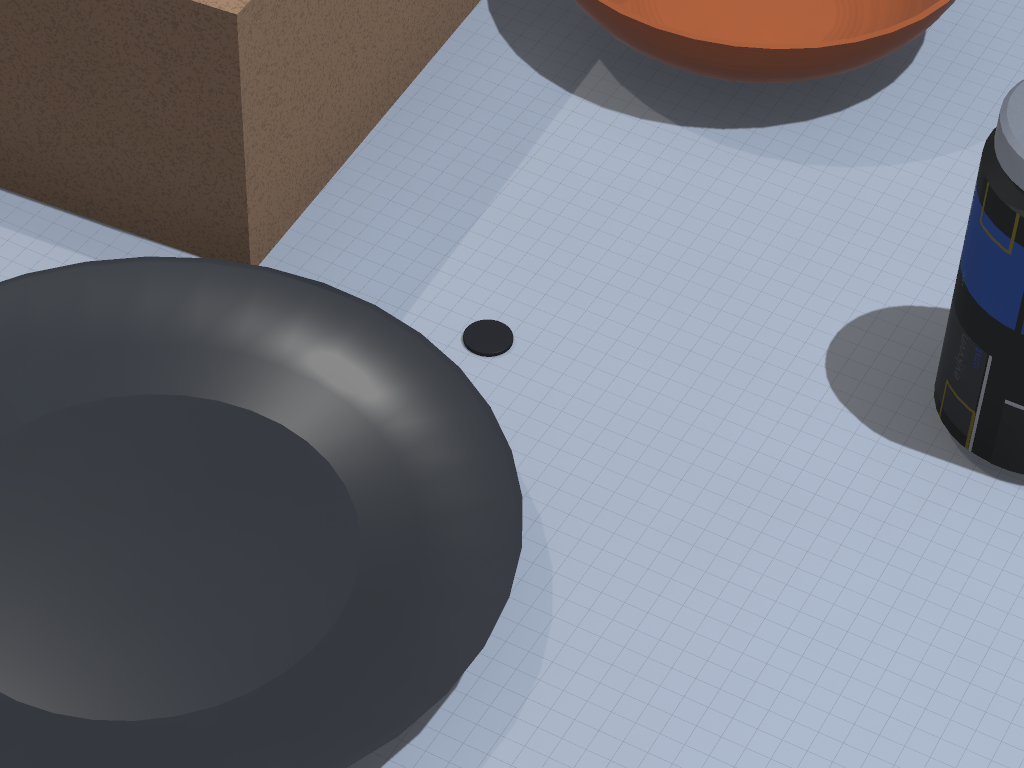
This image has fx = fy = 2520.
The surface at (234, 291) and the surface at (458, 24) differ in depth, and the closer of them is the surface at (234, 291).
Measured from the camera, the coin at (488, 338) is 93.0 cm away.
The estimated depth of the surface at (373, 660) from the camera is 80.6 cm.
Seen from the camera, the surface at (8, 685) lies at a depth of 80.4 cm.
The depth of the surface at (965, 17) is 108.9 cm.
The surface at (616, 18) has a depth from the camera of 100.4 cm.
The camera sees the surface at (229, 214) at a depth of 93.9 cm.
